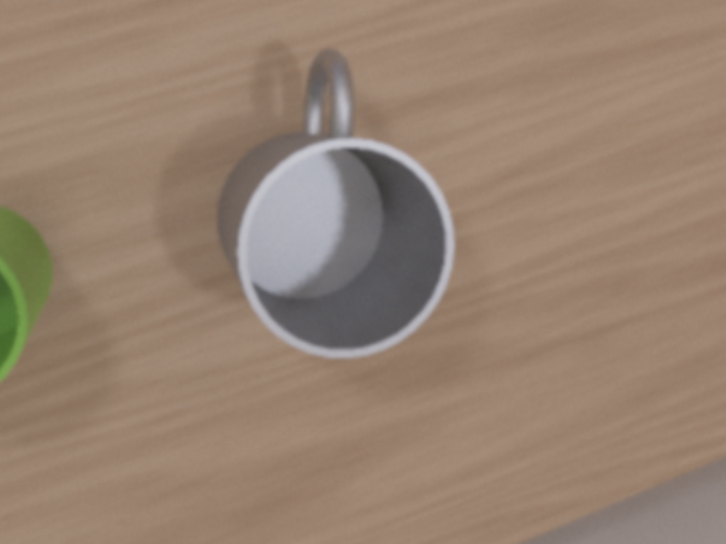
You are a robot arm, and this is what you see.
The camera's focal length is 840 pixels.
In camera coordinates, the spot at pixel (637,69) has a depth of 0.447 m.
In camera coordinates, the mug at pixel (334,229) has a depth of 0.418 m.
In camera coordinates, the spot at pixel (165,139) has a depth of 0.393 m.
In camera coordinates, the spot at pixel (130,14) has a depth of 0.378 m.
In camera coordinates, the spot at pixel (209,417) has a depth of 0.424 m.
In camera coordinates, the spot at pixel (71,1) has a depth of 0.370 m.
